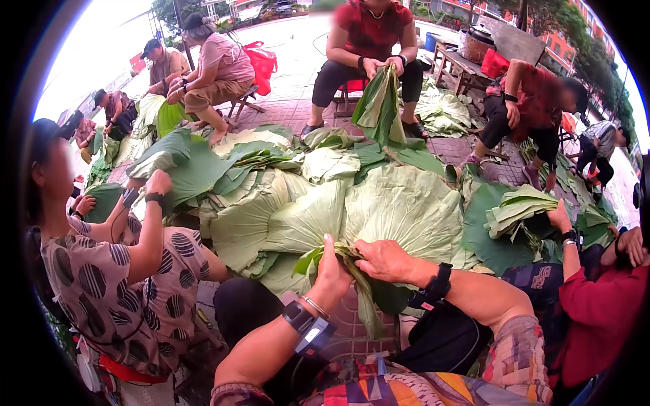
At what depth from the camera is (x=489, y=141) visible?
0.81 meters

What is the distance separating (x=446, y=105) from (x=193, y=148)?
1.70m

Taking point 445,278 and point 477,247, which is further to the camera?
point 477,247

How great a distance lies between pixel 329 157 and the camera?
36.01 inches

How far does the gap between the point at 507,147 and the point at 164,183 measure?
193.2 cm

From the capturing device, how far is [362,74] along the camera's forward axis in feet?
2.69

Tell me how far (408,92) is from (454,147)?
1.493ft

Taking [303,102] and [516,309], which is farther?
[303,102]

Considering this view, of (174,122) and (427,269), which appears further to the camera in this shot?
(174,122)

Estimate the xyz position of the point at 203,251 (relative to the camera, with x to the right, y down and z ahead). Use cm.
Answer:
(-38.3, 13.8, 47.8)

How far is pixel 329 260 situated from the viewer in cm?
34.5

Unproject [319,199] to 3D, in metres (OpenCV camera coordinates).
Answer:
(-0.076, -0.008, 0.788)

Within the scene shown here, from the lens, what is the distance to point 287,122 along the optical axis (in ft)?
4.24

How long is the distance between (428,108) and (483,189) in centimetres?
78.5

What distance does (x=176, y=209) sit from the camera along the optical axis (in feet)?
1.70

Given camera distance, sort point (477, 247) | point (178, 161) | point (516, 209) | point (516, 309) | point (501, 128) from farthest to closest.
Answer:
1. point (501, 128)
2. point (477, 247)
3. point (178, 161)
4. point (516, 209)
5. point (516, 309)

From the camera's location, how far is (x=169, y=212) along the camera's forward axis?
500mm

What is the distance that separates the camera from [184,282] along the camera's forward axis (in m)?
0.41

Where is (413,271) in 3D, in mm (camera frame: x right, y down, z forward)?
(120, 113, 311)

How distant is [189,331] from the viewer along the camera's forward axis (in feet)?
1.25

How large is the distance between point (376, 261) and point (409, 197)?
46.3cm

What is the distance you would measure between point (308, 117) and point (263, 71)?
0.49m

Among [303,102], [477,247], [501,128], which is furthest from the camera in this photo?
[303,102]
